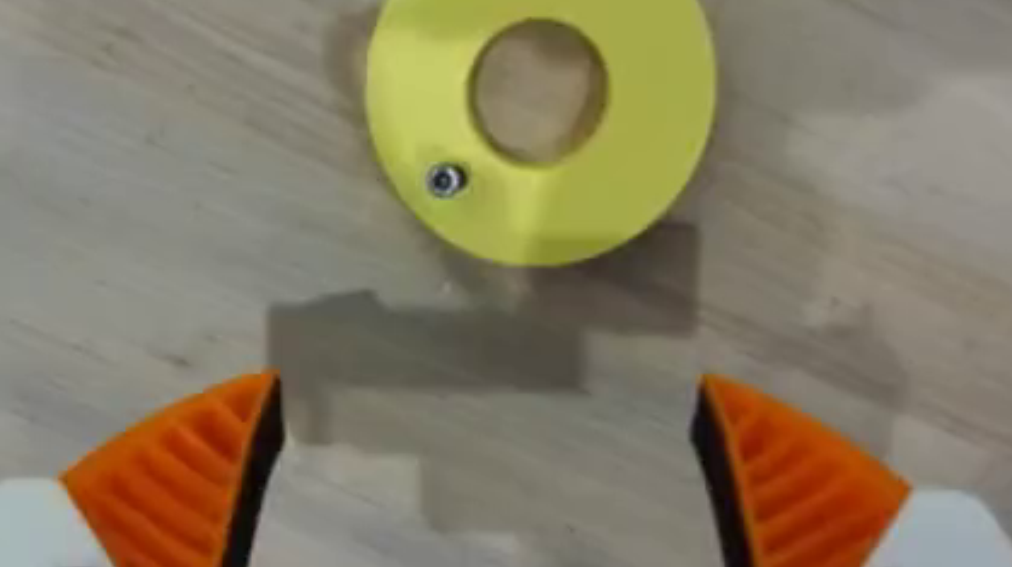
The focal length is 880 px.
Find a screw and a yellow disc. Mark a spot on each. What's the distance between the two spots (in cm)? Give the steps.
Screw: at (445, 174), depth ≈ 23.6 cm
Yellow disc: at (520, 211), depth ≈ 23.9 cm
Offset in the image plane ≈ 2.2 cm
Depth offset = 23.9 − 23.6 = 0.3 cm
Straight-line distance = √(offset in the image plane² + depth offset²) = √(2.2² + 0.3²) = 2.2 cm
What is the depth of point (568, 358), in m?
0.27
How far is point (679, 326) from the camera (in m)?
0.26
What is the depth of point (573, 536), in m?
0.29
